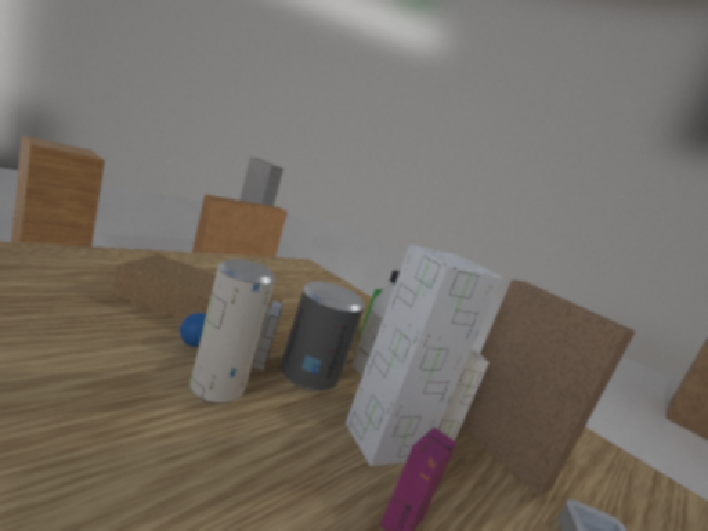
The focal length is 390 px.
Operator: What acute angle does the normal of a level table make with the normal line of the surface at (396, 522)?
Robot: 90°.
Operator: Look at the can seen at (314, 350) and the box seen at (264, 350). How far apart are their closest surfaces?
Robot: 17 mm.
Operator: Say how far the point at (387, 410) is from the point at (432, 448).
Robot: 70 mm.
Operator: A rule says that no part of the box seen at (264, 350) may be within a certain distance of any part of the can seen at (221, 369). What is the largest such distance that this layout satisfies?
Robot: 34 mm.
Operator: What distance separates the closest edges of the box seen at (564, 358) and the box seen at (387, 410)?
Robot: 83 mm.
